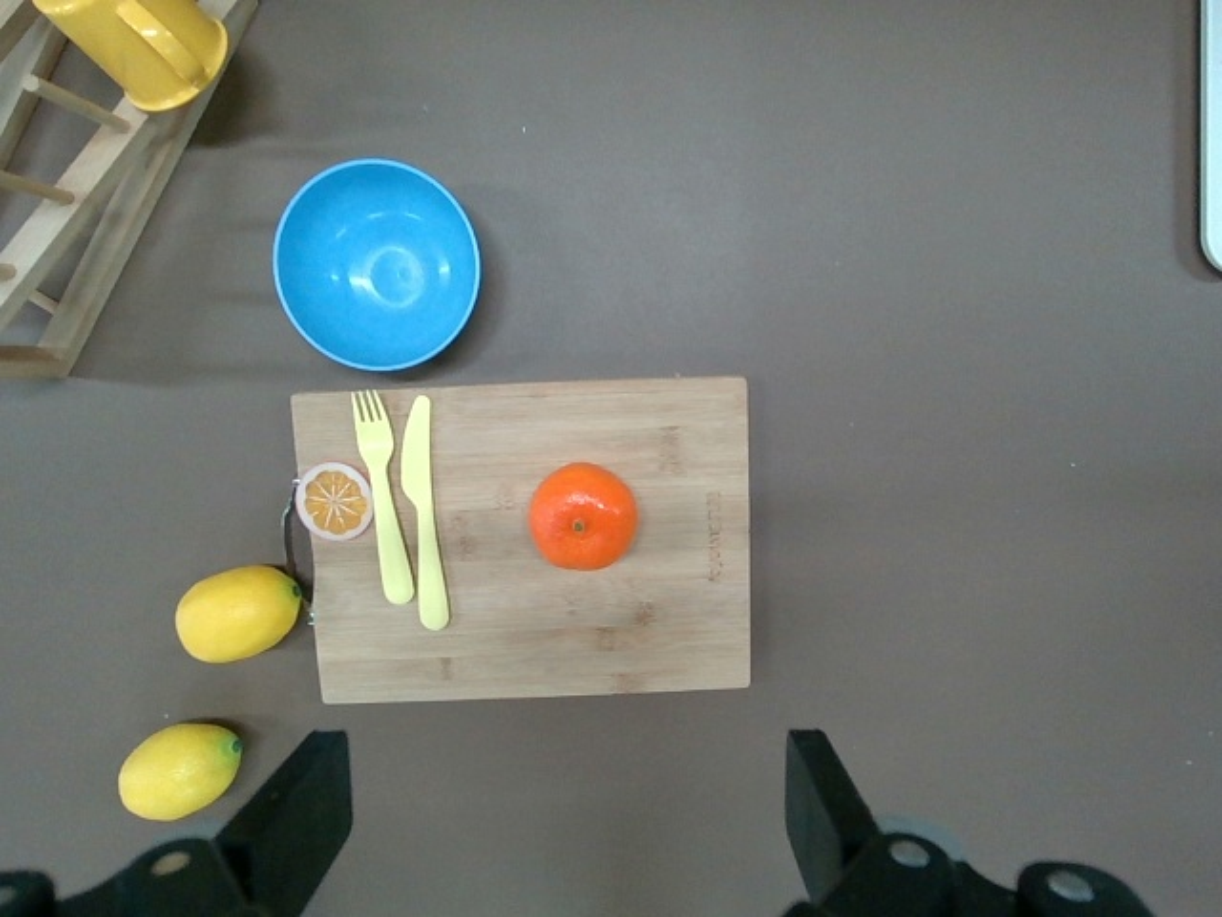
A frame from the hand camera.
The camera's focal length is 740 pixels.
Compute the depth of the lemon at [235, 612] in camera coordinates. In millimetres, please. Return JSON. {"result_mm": 513}
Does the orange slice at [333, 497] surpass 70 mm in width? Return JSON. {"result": false}
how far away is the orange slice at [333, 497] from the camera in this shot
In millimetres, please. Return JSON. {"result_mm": 537}
